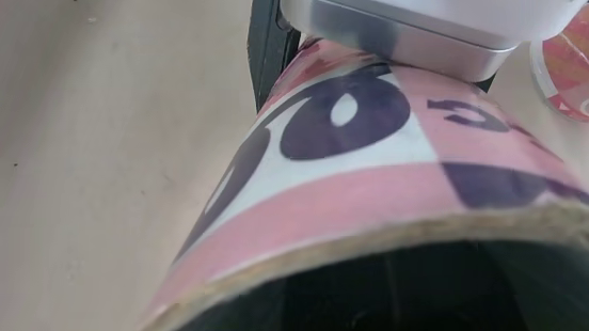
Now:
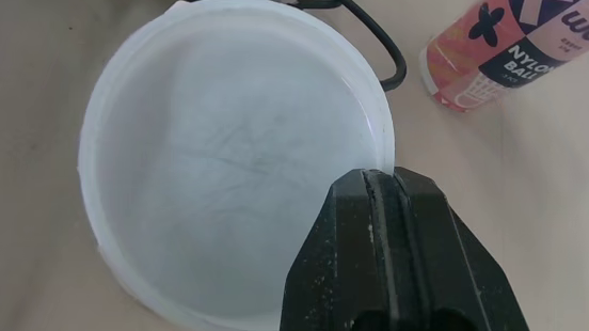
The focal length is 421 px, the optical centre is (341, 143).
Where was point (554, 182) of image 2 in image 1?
out of view
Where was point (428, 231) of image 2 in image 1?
on the gripper
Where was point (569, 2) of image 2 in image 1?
out of view
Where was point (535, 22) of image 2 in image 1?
out of view
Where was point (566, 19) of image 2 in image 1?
out of view
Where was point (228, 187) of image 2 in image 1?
out of view
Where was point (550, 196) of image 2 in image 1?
out of view
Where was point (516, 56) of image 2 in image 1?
out of view
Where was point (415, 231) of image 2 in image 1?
on the gripper
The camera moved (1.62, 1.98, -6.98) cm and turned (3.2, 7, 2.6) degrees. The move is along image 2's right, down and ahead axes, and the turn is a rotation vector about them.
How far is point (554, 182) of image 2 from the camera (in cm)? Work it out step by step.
Match in image 1: out of view, so can't triangulate
Depth ≈ 34.9 cm
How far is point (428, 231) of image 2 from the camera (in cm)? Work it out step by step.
Match in image 1: it moves with the camera, so can't triangulate
Depth ≈ 6.5 cm
